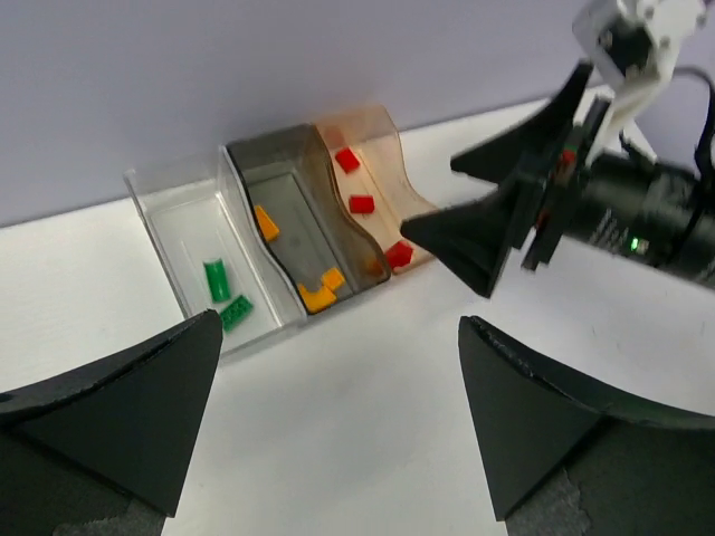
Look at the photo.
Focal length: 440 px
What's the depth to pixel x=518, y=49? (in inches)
17.7in

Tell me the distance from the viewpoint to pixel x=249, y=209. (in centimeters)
36.3cm

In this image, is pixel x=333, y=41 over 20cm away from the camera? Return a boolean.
True

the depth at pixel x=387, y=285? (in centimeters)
43.4cm

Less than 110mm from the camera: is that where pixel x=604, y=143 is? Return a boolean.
False

